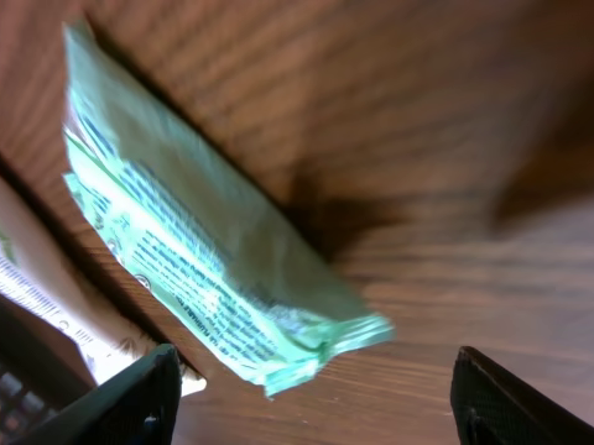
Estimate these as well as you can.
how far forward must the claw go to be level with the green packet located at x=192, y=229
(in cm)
3.1 cm in the pointing direction.

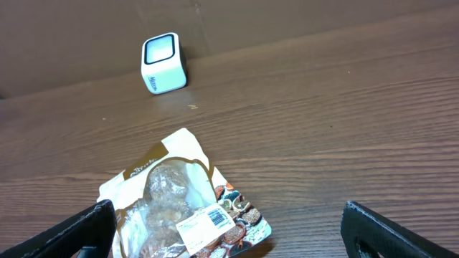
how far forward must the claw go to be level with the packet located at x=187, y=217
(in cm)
10.6 cm in the pointing direction.

